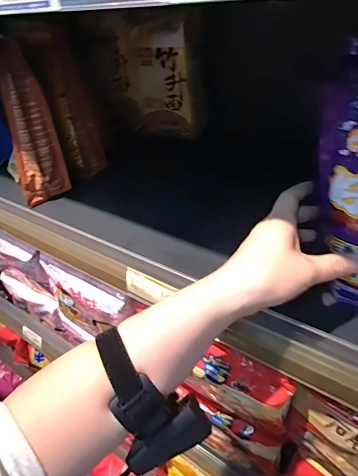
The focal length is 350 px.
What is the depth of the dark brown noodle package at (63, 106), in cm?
54.0
